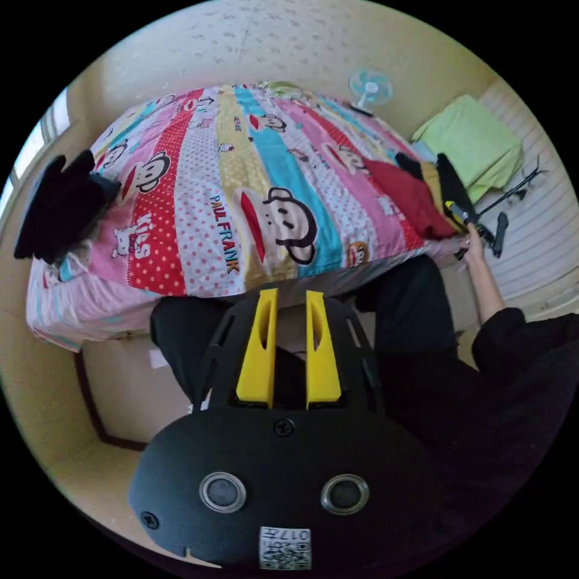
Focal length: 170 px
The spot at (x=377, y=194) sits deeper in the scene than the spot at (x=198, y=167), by 10 centimeters.
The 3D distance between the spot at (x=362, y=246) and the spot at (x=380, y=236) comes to 7 centimeters.
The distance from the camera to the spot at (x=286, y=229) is 28 centimeters.
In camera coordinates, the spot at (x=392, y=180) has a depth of 39 centimeters.
